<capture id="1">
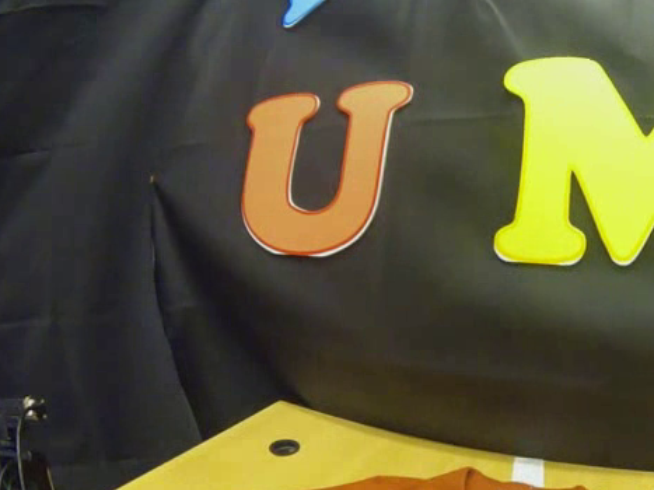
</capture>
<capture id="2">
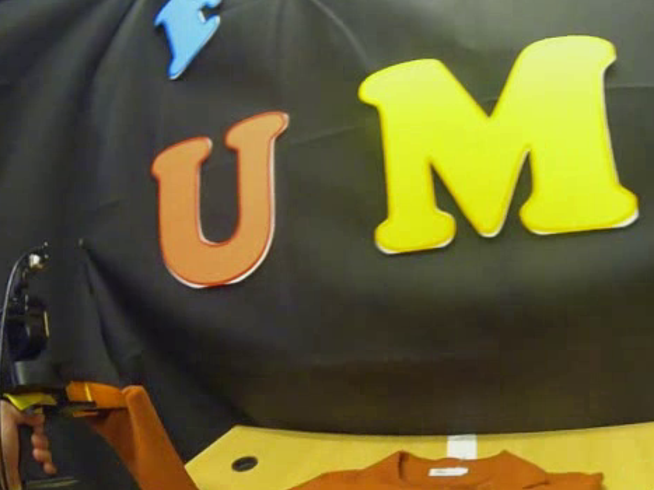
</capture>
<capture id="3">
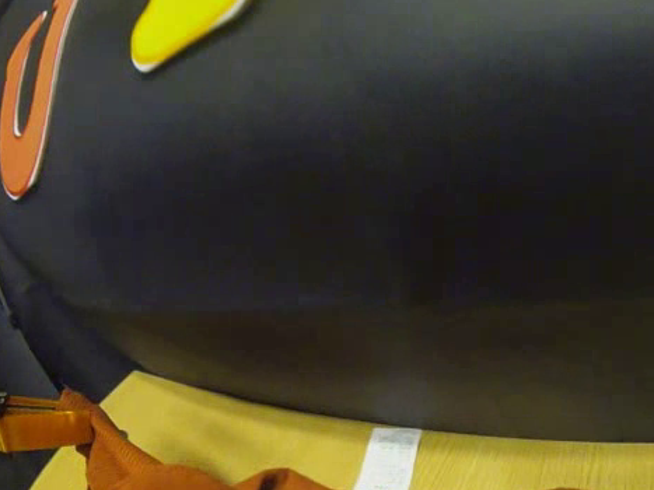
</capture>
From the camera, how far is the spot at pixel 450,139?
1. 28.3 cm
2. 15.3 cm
2

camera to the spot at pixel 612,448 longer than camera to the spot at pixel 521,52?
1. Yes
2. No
1

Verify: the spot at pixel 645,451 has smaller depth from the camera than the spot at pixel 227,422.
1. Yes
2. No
1

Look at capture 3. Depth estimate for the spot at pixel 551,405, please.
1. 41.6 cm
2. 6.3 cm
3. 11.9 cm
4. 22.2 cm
4

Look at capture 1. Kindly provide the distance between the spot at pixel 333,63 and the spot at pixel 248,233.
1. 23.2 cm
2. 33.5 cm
2

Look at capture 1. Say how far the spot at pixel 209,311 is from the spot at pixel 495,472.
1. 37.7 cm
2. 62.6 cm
2

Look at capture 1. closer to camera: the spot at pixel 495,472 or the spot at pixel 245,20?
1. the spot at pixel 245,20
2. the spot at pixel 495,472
2

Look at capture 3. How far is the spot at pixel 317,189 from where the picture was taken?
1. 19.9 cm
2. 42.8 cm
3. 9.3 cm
1

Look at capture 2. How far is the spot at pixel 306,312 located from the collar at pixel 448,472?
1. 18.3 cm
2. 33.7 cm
2

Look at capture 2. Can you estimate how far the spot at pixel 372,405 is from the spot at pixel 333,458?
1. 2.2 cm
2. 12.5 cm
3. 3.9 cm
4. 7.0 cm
2

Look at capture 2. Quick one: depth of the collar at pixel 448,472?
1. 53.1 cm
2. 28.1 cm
1

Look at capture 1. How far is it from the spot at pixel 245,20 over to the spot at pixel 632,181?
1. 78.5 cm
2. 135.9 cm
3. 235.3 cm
1

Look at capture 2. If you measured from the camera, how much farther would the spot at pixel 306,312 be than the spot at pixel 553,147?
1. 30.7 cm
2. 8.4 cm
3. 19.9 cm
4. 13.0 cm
3

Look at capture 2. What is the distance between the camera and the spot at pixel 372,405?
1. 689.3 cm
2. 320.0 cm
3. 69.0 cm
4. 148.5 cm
3

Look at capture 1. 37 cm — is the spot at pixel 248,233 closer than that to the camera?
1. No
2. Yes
1

